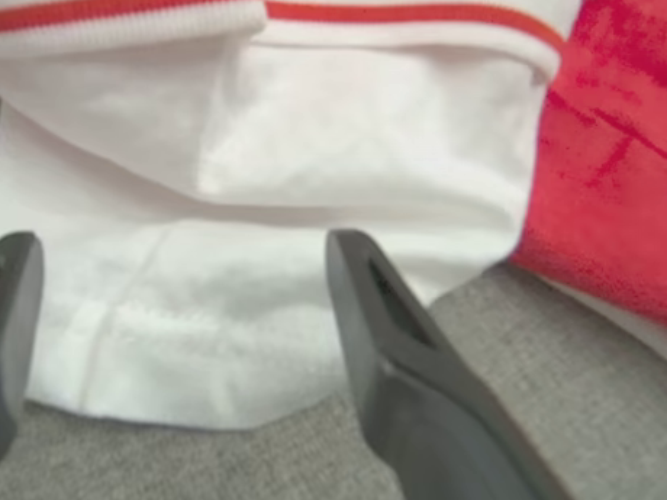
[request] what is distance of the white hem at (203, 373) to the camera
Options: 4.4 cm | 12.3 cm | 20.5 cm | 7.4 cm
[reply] 12.3 cm
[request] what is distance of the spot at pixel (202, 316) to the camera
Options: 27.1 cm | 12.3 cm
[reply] 12.3 cm
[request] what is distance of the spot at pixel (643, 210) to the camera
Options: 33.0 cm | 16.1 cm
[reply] 16.1 cm
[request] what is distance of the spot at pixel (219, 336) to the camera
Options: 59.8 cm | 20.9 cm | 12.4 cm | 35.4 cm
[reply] 12.4 cm
